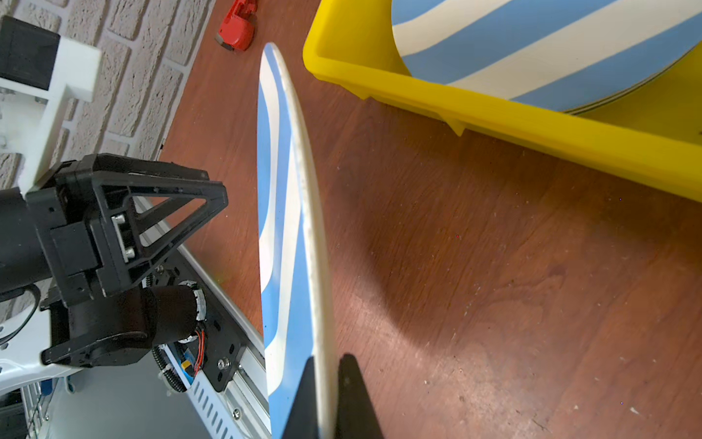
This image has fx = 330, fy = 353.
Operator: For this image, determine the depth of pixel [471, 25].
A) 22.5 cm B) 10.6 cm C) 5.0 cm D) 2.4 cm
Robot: A
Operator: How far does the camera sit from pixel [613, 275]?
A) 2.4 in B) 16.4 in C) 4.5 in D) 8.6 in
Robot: D
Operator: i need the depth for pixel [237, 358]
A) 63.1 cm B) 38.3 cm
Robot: B
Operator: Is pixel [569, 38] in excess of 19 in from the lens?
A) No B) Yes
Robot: A
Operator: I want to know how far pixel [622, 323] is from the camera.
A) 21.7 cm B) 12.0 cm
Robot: A
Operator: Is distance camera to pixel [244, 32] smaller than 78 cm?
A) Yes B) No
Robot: A
